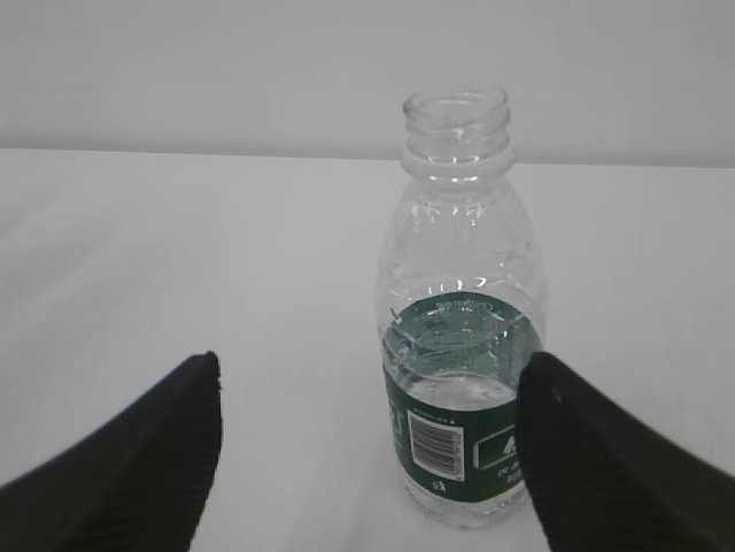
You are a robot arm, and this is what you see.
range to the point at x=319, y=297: 36 cm.
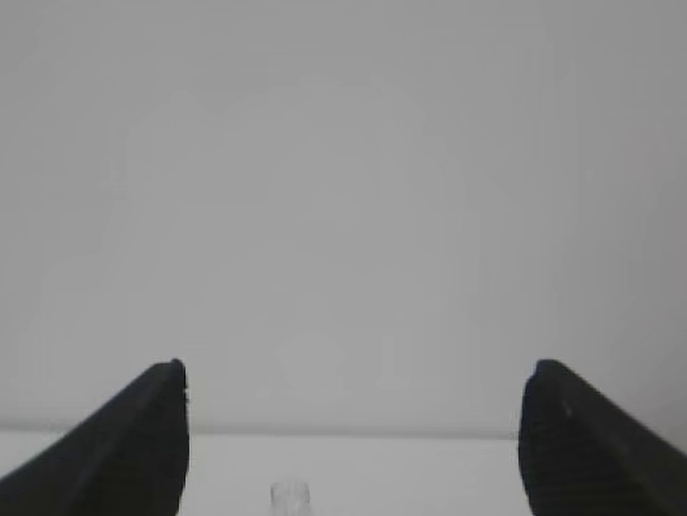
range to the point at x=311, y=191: 63 cm.
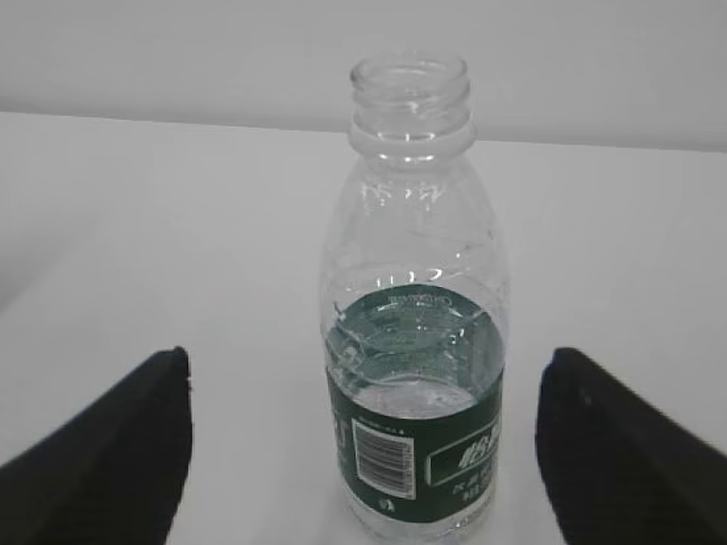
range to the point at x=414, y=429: 19 cm.
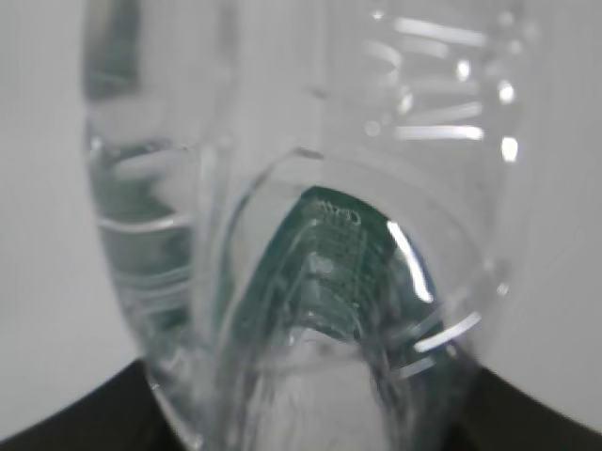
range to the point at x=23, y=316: 29 cm.
